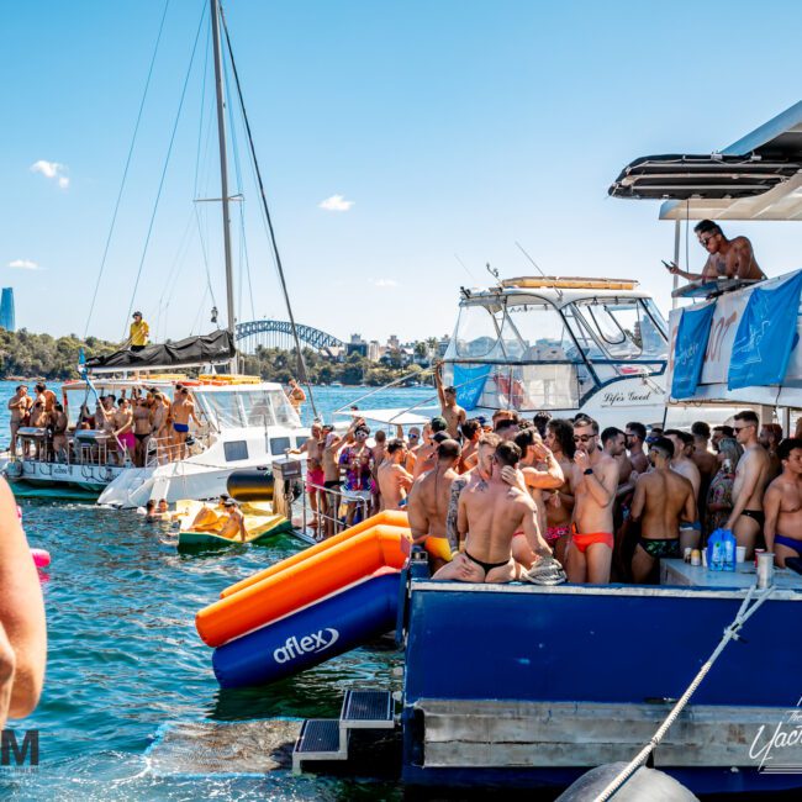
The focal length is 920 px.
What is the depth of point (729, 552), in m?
7.039
